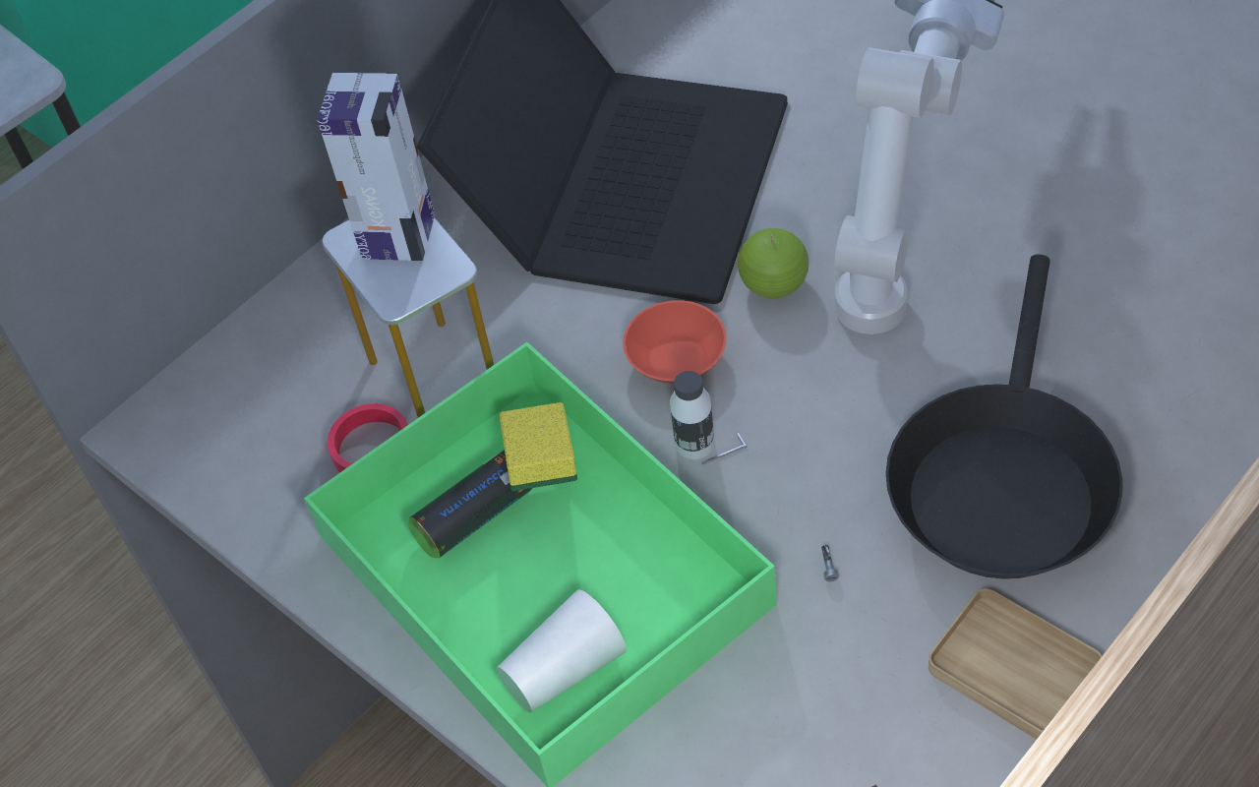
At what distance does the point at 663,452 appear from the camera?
6.336ft

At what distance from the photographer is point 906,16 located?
2.323m

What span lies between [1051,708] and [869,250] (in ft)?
1.734

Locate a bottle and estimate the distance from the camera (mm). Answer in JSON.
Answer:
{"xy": [691, 416], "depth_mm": 1860}

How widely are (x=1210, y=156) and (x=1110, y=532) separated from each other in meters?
0.563

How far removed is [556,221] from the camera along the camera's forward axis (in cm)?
214.0

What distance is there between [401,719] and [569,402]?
1.067m

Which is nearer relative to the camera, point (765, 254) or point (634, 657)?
point (634, 657)

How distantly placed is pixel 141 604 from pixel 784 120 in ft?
4.827

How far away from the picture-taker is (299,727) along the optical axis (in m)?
2.708

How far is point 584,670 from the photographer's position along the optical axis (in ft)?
5.651

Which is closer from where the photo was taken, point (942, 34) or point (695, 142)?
point (942, 34)

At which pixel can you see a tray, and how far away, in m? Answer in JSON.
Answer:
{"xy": [1011, 661], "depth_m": 1.734}

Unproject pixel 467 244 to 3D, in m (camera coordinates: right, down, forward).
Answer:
(-0.197, -0.182, 2.148)

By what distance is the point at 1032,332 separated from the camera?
1.913 m

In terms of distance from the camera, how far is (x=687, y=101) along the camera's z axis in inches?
88.42

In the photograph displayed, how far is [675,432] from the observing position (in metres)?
1.901

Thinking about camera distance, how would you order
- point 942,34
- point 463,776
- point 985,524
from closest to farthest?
point 985,524 → point 942,34 → point 463,776

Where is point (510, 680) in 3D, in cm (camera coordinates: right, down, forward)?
(-11.5, 27.8, 170.7)
